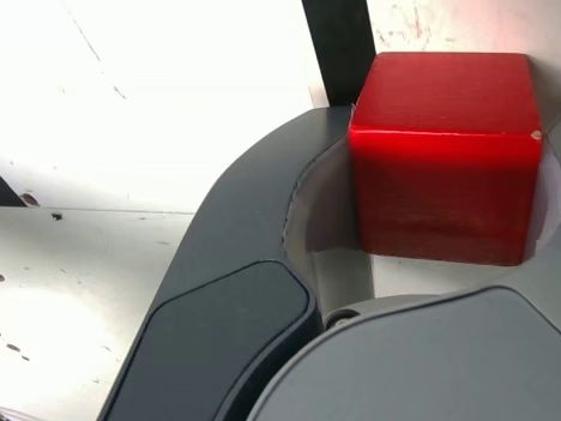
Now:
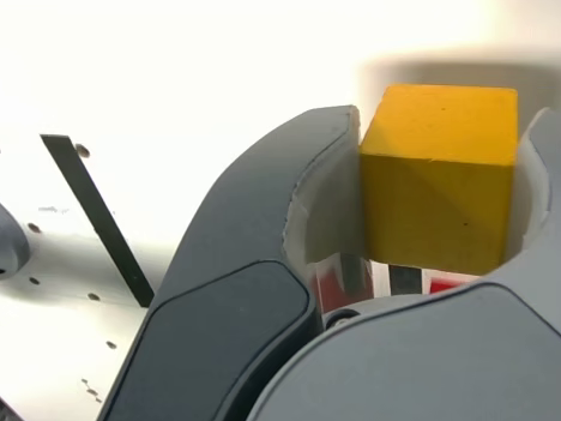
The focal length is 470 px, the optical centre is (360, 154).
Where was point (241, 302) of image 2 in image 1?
on the gripper
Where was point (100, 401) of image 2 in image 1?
[27, 359]
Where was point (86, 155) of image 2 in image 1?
out of view
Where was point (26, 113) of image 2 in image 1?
out of view
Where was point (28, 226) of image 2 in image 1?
out of view
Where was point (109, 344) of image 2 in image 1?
out of view
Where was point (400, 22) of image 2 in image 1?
out of view
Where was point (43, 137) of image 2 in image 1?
out of view
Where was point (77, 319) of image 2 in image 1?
out of view
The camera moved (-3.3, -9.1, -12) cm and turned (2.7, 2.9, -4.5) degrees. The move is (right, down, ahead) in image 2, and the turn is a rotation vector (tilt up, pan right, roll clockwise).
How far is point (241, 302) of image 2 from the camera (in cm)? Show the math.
Match in image 1: it moves with the camera, so can't triangulate
Depth ≈ 7.0 cm
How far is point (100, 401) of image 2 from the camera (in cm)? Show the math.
Match in image 1: (27, 359)
Lens distortion: small
Without the rotation = (27, 359) rotated by (-2.7, -2.9, 4.5) degrees = (-35, 365)
Disparity in x = -35 - 100 = -135 px
Pixels from centre = -35 - 360 = -395 px
Depth = (focal length · move right - pixels from centre · move ahead) / disparity = (470 · (-3.3) - (-395) · (-12)) / (-135) = (-1551 - 4740) / (-135) = -6291 / (-135) = 46.6 cm
